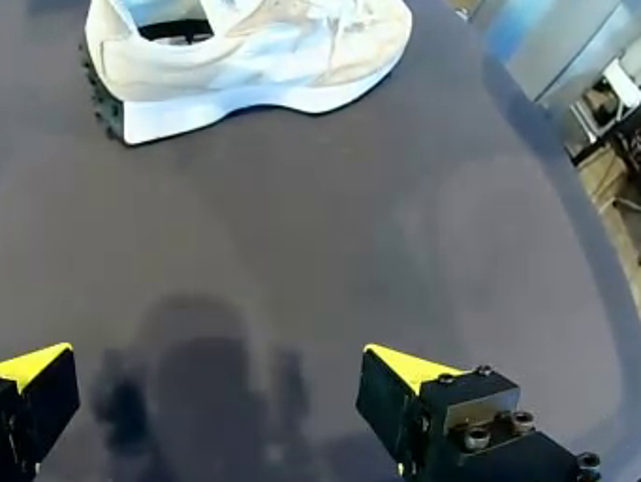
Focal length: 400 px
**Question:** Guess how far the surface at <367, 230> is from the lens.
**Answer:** 30.2 cm or so.

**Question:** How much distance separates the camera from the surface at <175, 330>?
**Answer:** 24.1 cm or so.

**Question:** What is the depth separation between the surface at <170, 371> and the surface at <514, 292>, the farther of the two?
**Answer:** The surface at <514, 292> sits 9.2 cm further back.

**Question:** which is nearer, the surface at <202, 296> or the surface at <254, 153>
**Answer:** The surface at <202, 296> is the nearer one.

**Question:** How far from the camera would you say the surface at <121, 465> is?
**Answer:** Roughly 20.3 cm from the viewpoint.

